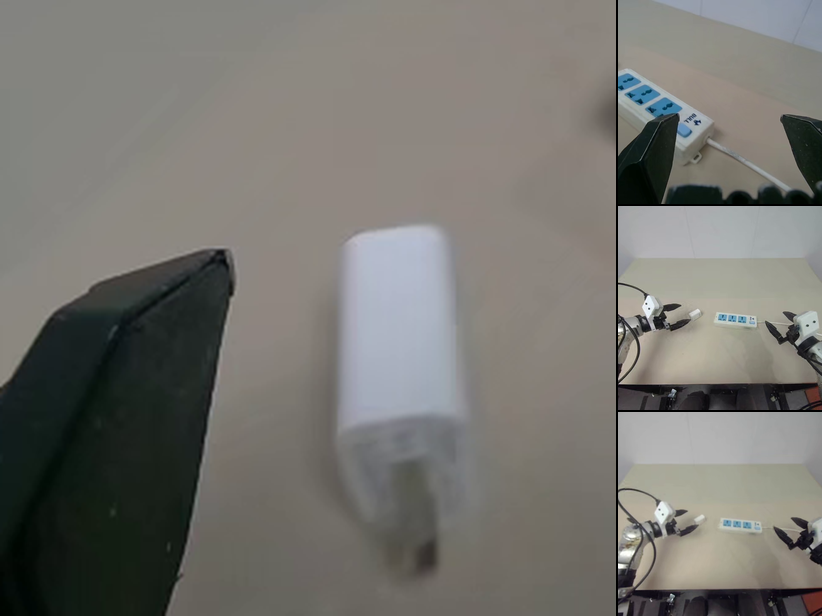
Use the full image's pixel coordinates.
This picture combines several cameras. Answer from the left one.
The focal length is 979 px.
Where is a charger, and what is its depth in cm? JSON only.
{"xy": [403, 387], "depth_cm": 18.4}
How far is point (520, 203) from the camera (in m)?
0.266
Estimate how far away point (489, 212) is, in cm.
26.4
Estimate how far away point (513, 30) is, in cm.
31.5
